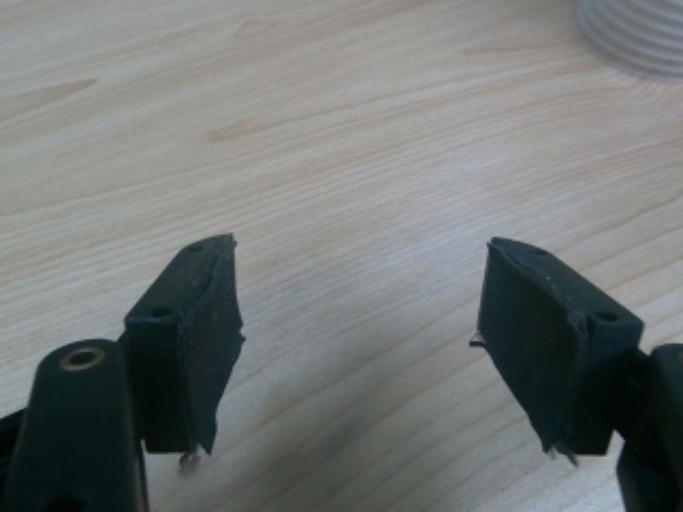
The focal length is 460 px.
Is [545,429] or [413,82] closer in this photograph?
[545,429]

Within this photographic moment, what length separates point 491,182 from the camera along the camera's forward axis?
168 mm

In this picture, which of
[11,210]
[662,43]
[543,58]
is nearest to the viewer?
[11,210]

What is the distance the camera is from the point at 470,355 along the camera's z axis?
135mm

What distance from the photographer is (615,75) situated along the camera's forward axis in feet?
0.653

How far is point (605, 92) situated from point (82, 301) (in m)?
0.212

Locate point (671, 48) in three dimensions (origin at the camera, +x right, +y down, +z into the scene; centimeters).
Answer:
(12.4, -7.9, 18.0)

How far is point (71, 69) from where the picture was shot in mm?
193

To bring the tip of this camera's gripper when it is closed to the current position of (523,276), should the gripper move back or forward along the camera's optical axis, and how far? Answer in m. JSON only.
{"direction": "back", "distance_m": 0.025}

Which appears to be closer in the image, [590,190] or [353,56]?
[590,190]

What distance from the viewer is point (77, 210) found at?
0.155 meters

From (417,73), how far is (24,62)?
0.562 ft

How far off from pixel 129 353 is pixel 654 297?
0.496 feet

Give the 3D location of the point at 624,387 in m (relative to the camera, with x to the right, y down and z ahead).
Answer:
(0.043, 0.020, 0.072)

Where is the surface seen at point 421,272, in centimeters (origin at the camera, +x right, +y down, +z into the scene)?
(2.5, 0.5, 14.9)

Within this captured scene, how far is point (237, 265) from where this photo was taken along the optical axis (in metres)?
0.147

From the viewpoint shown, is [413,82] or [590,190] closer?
[590,190]

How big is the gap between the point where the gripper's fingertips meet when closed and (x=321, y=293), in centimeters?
3.3

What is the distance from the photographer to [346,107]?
18.5 cm

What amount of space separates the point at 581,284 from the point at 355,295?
0.072 meters

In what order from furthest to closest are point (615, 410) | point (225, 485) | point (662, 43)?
point (662, 43) > point (225, 485) > point (615, 410)

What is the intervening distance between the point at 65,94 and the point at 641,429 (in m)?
0.216

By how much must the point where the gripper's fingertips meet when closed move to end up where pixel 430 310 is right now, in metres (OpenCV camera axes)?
(0.022, 0.010, 0.029)

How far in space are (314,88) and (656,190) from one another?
133 mm

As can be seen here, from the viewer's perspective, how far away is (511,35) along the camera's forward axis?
8.36 inches

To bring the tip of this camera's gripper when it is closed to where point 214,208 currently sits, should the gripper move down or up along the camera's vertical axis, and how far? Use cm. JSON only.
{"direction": "up", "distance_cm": 2.3}

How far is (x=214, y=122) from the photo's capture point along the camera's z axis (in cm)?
17.9
